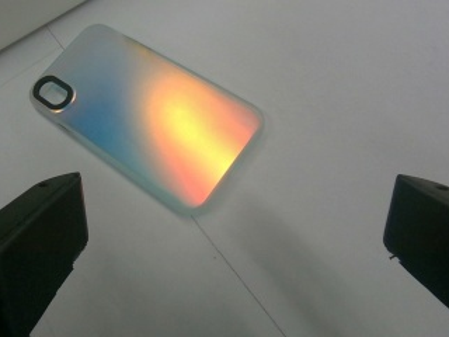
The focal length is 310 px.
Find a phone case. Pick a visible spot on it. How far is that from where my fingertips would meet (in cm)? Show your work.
Where the fingertips would meet: pixel (229, 191), depth ≈ 11.2 cm
Phone case: pixel (143, 117), depth ≈ 18.1 cm
Ahead = object depth − fingertip depth = 18.1 − 11.2 = 6.9 cm
Right of the fingertips ≈ -4.5 cm
Down from the fingertips ≈ -3.9 cm
Distance = √(ahead² + right² + down²) = √(6.9² + (-4.5)² + (-3.9)²) = 9.1 cm
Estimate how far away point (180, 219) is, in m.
0.17
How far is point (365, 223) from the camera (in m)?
0.15
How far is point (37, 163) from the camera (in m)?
0.19
